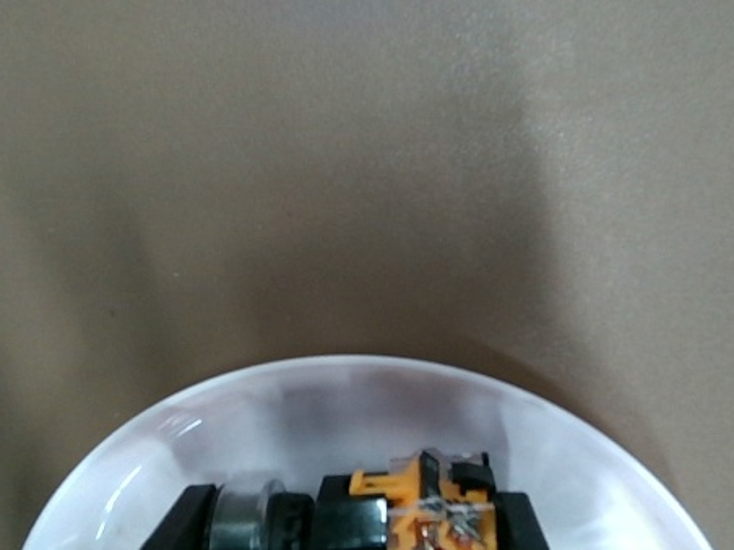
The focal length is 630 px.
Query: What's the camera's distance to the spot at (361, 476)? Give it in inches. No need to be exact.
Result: around 6 in
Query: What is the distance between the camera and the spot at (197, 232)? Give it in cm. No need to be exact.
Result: around 16 cm
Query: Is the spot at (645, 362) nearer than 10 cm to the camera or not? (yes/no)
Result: no
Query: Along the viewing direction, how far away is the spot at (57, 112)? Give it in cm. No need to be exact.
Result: around 16 cm
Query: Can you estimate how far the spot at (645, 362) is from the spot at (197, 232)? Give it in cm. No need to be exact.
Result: around 12 cm
